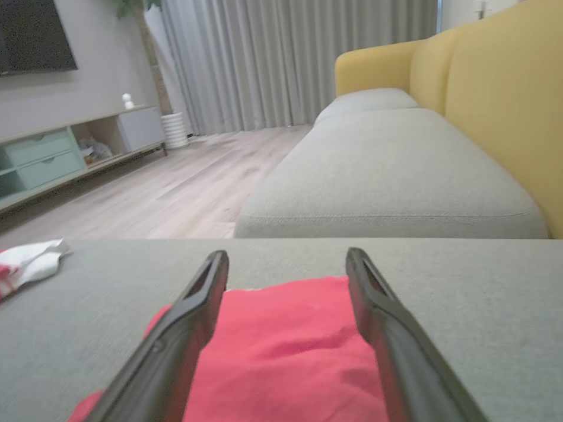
From where the camera is, is point (22, 207) the more distant one compared to the garment @ (289, 354)?

Yes.

What's the distance to point (557, 387) from the camera position (centimetres)? Round it. Don't use digits.

Sixteen centimetres.

I'd like the distance from the camera to point (414, 124). Use centimetres. Round it. Don't use digits.

Ninety-nine centimetres.

What's the camera depth reading for point (104, 92) (centimetres)? Round it. Don't use digits.

Two hundred seventy-five centimetres.

